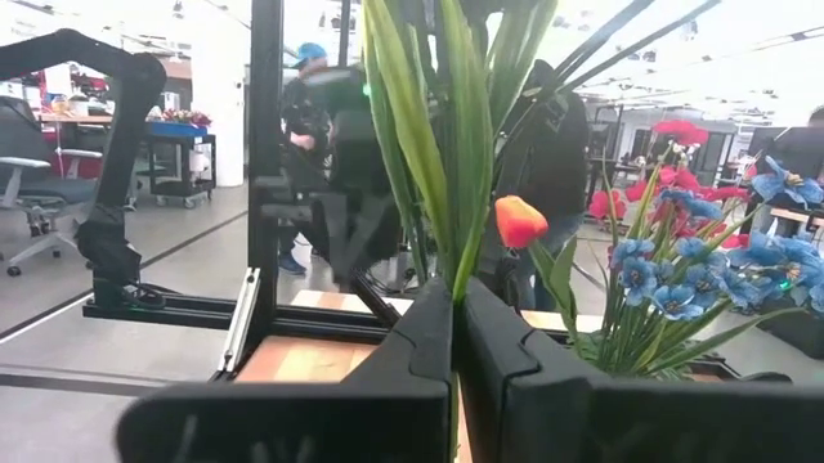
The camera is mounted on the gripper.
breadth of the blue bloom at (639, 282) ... 27 millimetres
